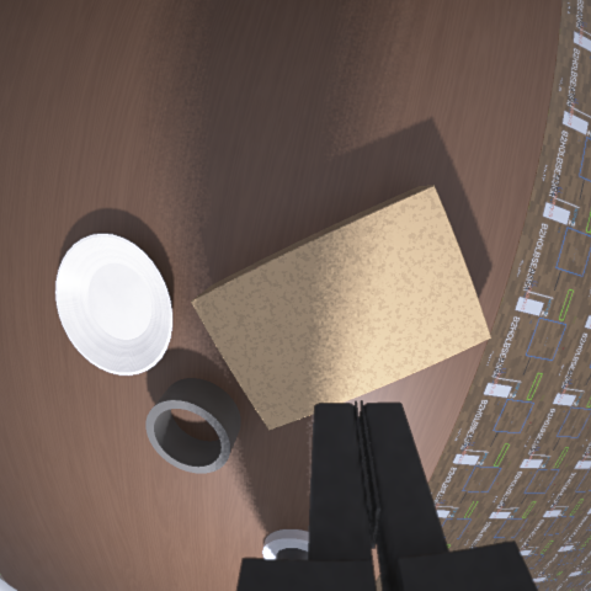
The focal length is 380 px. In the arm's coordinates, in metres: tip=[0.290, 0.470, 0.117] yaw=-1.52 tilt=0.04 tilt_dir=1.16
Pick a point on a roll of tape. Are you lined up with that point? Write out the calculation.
Roll of tape: at (184, 443)
Spot straight below the gripper: (347, 281)
Offset right in the image ≈ -0.181 m
Offset up in the image ≈ -0.202 m
Image right, in the arm's axes = (cos(yaw), sin(yaw)) = (cos(-1.52), sin(-1.52)) = (0.051, -0.999)
Image up, in the arm's axes = (-sin(yaw), cos(yaw)) = (0.999, 0.051)
Move = offset right × image right + offset up × image up = -0.181 × (0.051, -0.999) + (-0.202) × (0.999, 0.051) = (-0.211, 0.171) m
New position = tip + move = (0.290, 0.470) + (-0.211, 0.171) = (0.079, 0.641) m
Distance to move = √((-0.211)² + 0.171²) = 0.272 m
Lined up (within 0.02 m)? 0.272 ≥ 0.02, so no
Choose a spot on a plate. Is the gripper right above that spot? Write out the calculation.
Plate: at (113, 304)
Spot straight below the gripper: (347, 281)
Offset right in the image ≈ -0.247 m
Offset up in the image ≈ -0.040 m
Image right, in the arm's axes = (cos(yaw), sin(yaw)) = (cos(-1.52), sin(-1.52)) = (0.051, -0.999)
Image up, in the arm's axes = (-sin(yaw), cos(yaw)) = (0.999, 0.051)
Move = offset right × image right + offset up × image up = -0.247 × (0.051, -0.999) + (-0.040) × (0.999, 0.051) = (-0.053, 0.245) m
New position = tip + move = (0.290, 0.470) + (-0.053, 0.245) = (0.237, 0.715) m
Distance to move = √((-0.053)² + 0.245²) = 0.251 m
Lined up (within 0.02 m)? 0.251 ≥ 0.02, so no
